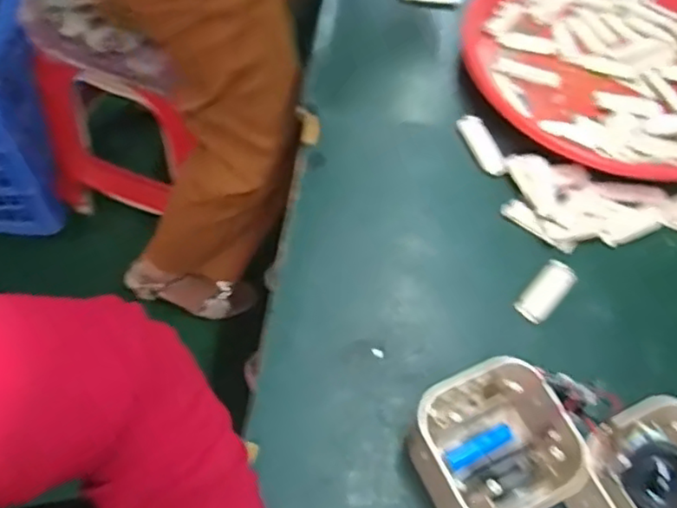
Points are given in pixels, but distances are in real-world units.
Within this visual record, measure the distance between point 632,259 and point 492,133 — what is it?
164mm

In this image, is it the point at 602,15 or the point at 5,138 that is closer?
the point at 602,15

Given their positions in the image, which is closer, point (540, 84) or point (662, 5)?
point (540, 84)

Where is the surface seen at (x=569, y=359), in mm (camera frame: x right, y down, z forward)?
(171, 78, 469)

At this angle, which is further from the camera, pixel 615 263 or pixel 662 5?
pixel 662 5

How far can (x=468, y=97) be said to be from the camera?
606mm

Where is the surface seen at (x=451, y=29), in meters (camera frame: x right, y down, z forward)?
(0.114, -0.225, 0.646)

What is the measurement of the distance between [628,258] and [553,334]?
0.338ft

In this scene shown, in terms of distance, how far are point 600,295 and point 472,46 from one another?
0.911ft

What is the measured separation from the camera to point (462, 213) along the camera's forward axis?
54.2 cm

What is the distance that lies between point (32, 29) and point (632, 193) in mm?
884

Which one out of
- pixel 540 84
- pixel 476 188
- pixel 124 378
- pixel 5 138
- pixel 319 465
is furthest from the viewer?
pixel 5 138

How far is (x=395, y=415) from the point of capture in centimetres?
44.2

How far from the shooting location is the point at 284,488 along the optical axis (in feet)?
1.38

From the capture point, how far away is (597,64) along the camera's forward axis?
24.80 inches

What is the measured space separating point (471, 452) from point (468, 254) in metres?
0.16

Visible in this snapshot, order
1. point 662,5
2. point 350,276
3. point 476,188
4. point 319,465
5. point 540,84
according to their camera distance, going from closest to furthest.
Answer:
point 319,465 < point 350,276 < point 476,188 < point 540,84 < point 662,5

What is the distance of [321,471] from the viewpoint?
0.43 m

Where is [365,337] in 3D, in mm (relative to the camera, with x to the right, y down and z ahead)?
(20, 61, 469)

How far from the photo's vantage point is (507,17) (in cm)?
65.7

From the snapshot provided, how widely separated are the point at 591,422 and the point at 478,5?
454 mm

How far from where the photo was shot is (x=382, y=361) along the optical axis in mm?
460

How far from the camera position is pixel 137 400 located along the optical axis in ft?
1.12
